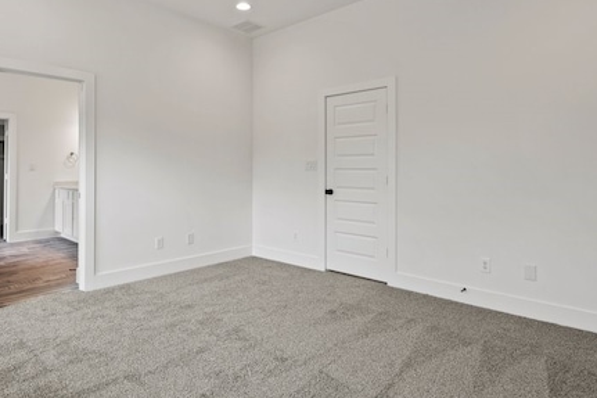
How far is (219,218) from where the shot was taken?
16.3 ft

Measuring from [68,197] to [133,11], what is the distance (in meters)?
3.47

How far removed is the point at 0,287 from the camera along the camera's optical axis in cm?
366

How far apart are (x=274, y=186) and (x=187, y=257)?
1481 mm

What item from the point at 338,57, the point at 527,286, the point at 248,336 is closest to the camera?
the point at 248,336

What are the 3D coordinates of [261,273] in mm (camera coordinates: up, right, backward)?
(-859, -462, -4466)

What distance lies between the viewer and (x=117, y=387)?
2098mm

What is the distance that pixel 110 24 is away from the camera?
3.71 m

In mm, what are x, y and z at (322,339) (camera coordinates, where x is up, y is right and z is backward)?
(-997, 149, -2831)

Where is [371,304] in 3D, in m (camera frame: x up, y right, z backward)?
(-0.94, 0.64, -3.59)

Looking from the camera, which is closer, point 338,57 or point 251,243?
point 338,57

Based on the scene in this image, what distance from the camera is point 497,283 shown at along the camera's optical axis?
3.58 metres

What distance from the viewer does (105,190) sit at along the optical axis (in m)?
3.78

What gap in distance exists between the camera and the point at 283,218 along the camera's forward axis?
5098 mm

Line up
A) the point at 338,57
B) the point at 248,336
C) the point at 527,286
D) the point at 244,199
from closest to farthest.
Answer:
the point at 248,336 < the point at 527,286 < the point at 338,57 < the point at 244,199

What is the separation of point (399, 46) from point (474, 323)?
269 centimetres

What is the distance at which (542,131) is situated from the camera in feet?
10.8

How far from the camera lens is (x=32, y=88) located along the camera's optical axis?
6.07 m

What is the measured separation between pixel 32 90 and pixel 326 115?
5.24 m

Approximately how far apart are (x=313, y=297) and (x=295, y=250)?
1.30 m

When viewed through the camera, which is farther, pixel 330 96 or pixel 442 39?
pixel 330 96

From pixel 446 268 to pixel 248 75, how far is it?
351 centimetres
